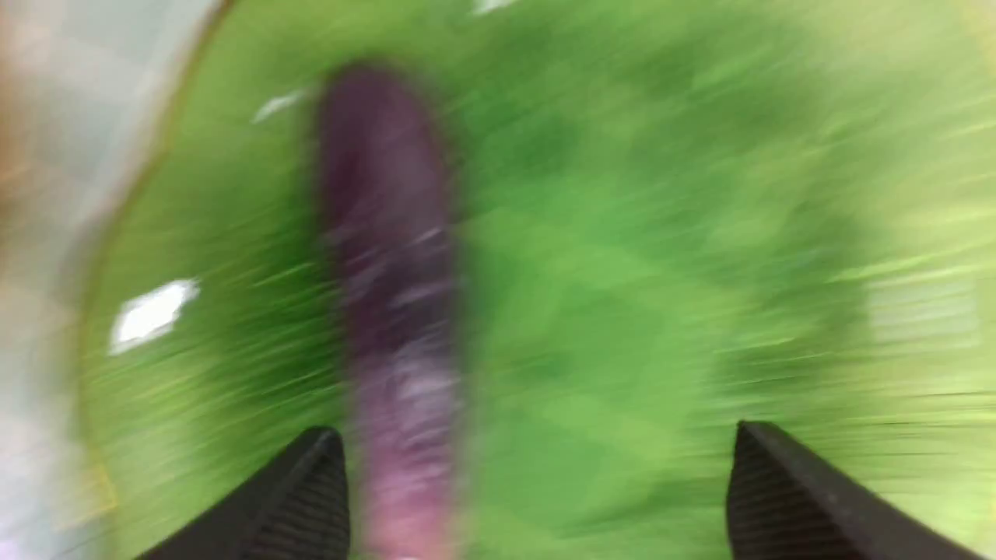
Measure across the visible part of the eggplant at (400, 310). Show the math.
Actual size ~ 2.8 cm
Edges: (341, 314), (458, 307)
Apparent size = sqrt((458 - 341)**2 + (314 - 307)**2) = 117 px
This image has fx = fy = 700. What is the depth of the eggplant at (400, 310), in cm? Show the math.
Depth = focal length * actual size / apparent size = 700 * 2.8 / 117 = 16.8 cm
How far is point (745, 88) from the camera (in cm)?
17.9
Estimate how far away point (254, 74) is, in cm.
18.5
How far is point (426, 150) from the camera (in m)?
0.172
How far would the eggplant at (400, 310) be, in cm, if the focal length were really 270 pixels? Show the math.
Depth = focal length * actual size / apparent size = 270 * 2.8 / 117 = 6.5 cm
